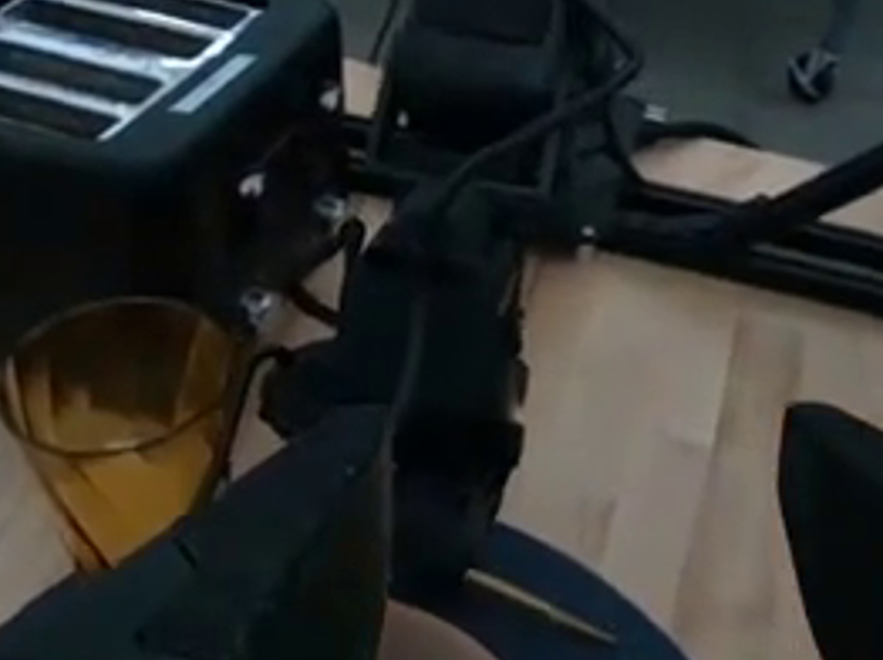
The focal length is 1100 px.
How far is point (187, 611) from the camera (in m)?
0.065
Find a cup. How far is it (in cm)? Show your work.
Position in the image: (116, 378)
Endpoints: (36, 465), (240, 361)
Size in pixels = sqrt((240 - 36)**2 + (465 - 361)**2) = 229 px
Actual size ~ 9.0 cm
Depth = focal length * actual size / size in pixels = 1100 * 9.0 / 229 = 43.2 cm
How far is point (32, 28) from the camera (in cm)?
65.1
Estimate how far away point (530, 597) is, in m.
0.541
